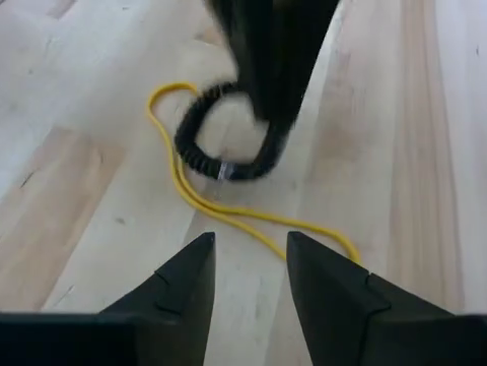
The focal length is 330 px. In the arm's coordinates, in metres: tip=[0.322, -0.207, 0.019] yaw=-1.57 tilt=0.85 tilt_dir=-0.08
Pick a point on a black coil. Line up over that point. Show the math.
Black coil: pixel (228, 171)
Where the gripper would land: (243, 265)
Gap right in the image ~ -0.006 m
Gap up in the image ~ 0.041 m
Image right, in the arm's axes = (cos(yaw), sin(yaw)) = (cos(-1.57), sin(-1.57)) = (0.001, -1.000)
Image up, in the arm's axes = (-sin(yaw), cos(yaw)) = (1.000, 0.001)
Move = gap right * image right + gap up * image up = -0.006 * (0.001, -1.000) + 0.041 * (1.000, 0.001) = (0.041, 0.006) m
Target = tip + move = (0.322, -0.207) + (0.041, 0.006) = (0.363, -0.201) m
Length of the move = sqrt(0.041**2 + 0.006**2) = 0.041 m
Lined up to begin with (within 0.02 m)? 0.041 >= 0.02, so no
